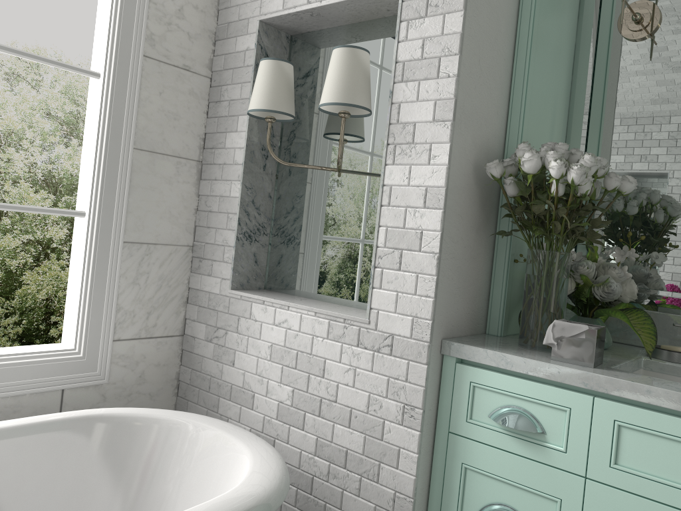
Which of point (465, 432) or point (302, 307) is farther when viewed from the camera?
point (302, 307)

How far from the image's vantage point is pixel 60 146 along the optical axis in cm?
710

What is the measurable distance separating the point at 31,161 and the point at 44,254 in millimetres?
1109

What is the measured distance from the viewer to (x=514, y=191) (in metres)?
1.81

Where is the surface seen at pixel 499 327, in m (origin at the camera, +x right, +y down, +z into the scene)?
(0.54, 0.33, 2.00)

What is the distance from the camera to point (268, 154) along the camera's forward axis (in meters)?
2.46

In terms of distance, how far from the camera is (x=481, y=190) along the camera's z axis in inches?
76.4

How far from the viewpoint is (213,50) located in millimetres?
2544

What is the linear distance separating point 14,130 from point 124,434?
19.3 feet

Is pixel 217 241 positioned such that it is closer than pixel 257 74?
No

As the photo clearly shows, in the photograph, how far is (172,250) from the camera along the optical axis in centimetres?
246

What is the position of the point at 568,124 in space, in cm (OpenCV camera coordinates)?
(90, -42, 233)

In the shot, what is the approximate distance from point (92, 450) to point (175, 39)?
157cm

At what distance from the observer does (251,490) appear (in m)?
1.50

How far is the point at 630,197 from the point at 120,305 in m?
1.98

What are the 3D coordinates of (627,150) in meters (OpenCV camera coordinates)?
(1.07, -0.30, 2.19)

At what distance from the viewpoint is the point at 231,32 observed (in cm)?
248

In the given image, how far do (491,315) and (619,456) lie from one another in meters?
0.64

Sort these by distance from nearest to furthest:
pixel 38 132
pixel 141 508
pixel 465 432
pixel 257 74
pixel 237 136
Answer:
pixel 465 432
pixel 141 508
pixel 257 74
pixel 237 136
pixel 38 132

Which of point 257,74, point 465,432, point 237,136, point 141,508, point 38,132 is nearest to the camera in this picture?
point 465,432

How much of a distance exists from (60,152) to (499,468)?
684cm

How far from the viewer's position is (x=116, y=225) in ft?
7.42
